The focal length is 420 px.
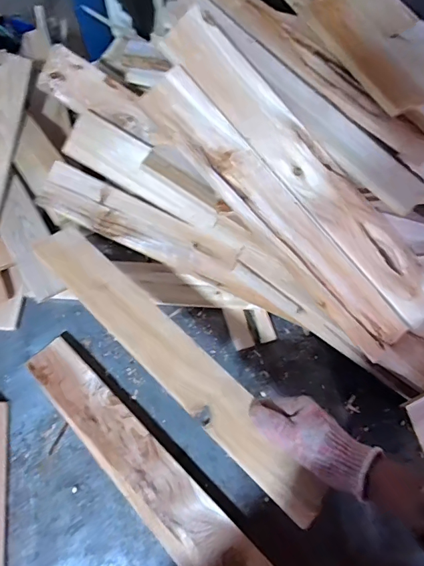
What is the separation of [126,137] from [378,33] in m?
0.375

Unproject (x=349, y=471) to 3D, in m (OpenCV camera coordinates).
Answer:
(0.139, 0.191, 0.425)

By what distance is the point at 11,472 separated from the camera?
2.028 feet

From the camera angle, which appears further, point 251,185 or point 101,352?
point 101,352

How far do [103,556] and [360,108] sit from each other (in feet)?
2.340

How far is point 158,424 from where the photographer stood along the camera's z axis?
0.655 metres

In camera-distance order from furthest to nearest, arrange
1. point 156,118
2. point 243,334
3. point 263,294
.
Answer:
point 243,334
point 263,294
point 156,118

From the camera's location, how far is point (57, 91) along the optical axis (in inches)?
23.82

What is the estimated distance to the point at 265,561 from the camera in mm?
569

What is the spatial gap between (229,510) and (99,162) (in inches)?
21.30

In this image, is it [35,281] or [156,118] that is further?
[35,281]

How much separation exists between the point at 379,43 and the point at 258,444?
544 millimetres

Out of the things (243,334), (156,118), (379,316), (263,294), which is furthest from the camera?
(243,334)

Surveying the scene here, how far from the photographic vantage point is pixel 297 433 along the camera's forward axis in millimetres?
444

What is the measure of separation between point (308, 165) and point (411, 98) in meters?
0.170

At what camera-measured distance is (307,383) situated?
0.680 metres

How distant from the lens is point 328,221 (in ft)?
1.779

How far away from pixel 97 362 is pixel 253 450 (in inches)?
12.81

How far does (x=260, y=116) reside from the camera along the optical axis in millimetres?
521

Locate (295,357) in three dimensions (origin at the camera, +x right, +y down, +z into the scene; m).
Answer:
(0.138, 0.123, 0.692)

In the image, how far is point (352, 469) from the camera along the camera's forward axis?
0.424 metres

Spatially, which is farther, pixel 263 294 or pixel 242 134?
pixel 263 294

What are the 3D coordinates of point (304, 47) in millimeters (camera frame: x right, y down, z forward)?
(128, -325, 579)
